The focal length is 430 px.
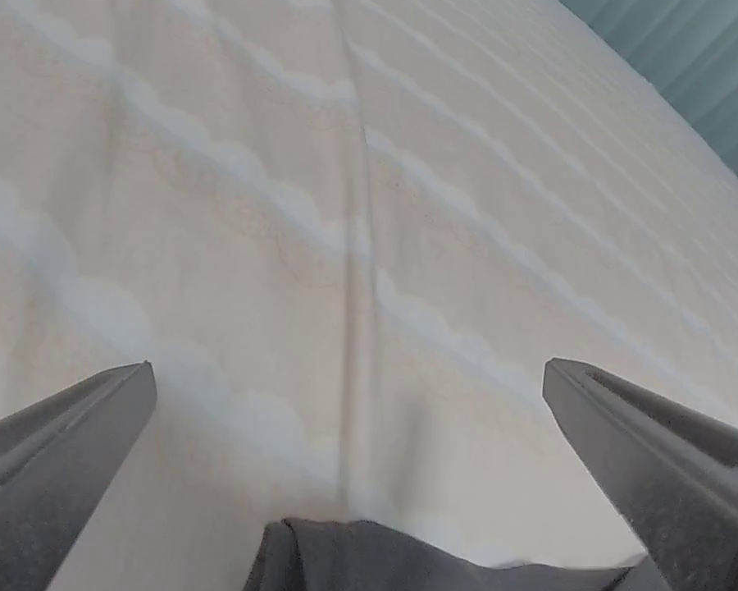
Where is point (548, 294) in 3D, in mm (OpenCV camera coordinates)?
(101, 3, 236)

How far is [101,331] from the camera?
0.11 metres

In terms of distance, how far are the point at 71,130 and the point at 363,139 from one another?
0.13 meters

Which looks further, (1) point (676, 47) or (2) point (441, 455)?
(1) point (676, 47)

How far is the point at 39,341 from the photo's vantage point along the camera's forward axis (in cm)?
10.3

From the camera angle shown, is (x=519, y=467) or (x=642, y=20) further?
(x=642, y=20)

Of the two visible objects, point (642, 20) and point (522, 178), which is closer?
point (522, 178)

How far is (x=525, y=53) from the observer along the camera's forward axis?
422 mm

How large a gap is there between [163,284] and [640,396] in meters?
0.13

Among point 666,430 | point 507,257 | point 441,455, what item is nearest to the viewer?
point 666,430

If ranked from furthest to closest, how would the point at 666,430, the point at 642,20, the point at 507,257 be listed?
the point at 642,20 → the point at 507,257 → the point at 666,430

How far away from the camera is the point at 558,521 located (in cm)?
17.5

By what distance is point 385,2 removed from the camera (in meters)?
0.30

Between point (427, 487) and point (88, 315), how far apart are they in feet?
0.41

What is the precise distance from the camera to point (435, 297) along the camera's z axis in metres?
0.19

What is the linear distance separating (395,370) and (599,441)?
0.09 metres

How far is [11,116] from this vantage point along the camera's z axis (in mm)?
115

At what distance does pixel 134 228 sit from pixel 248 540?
0.334 ft

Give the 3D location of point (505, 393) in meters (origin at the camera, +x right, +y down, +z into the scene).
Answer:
(0.059, 0.045, 0.189)

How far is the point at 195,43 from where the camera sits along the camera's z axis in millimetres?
175

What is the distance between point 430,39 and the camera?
30.8 centimetres

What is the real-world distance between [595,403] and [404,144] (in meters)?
0.18

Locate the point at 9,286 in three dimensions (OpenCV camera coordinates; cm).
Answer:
(-10.2, 0.4, 10.1)
